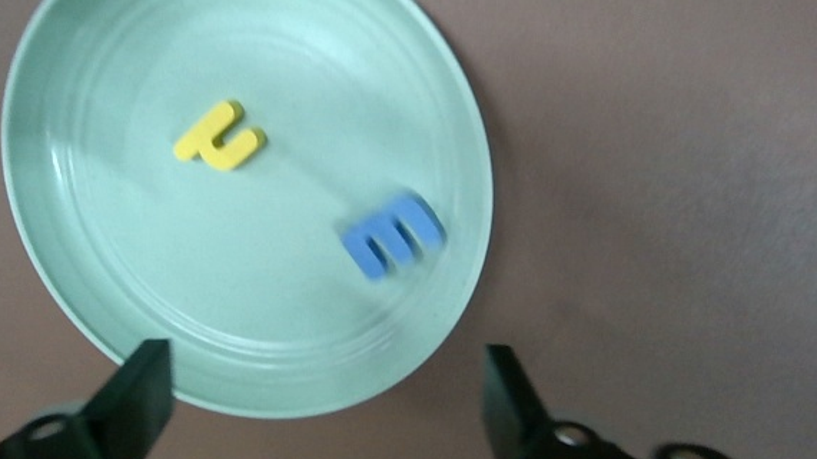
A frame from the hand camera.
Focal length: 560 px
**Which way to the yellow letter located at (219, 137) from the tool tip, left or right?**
Left for the yellow letter located at (219, 137).

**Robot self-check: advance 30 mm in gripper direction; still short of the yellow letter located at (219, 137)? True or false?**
true

